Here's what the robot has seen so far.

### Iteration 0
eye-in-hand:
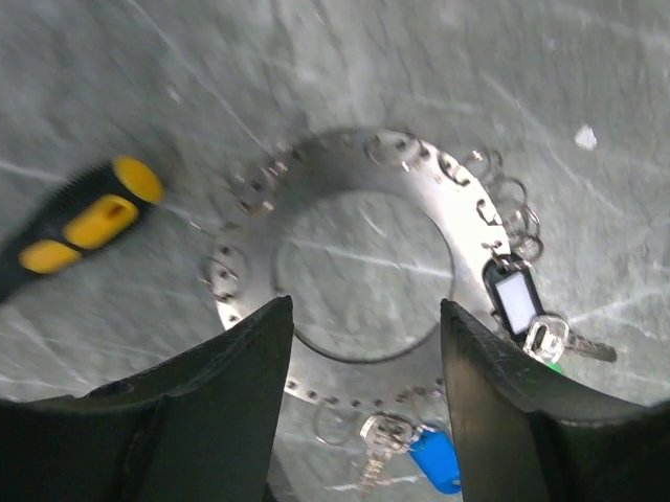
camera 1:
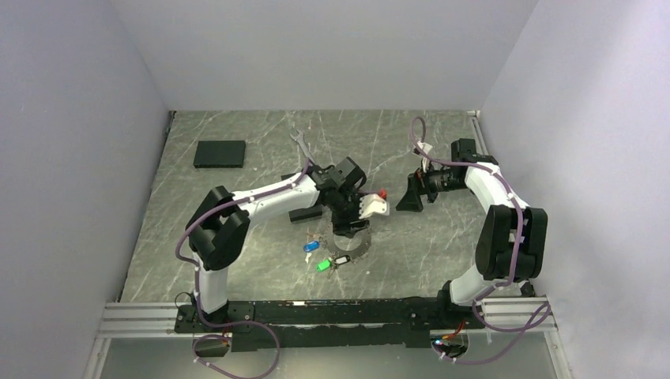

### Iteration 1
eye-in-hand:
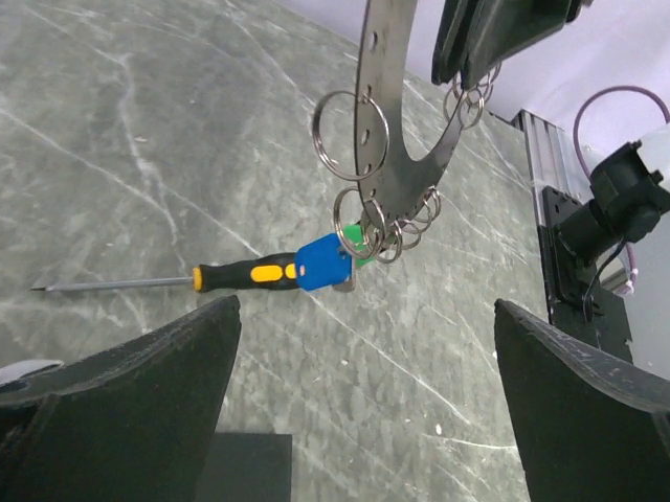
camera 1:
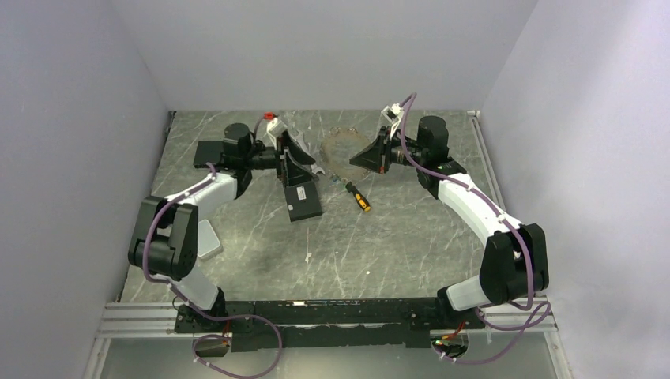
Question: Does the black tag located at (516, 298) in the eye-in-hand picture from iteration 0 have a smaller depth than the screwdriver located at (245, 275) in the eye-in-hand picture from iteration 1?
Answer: Yes.

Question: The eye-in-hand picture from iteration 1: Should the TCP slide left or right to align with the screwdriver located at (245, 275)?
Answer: Left.

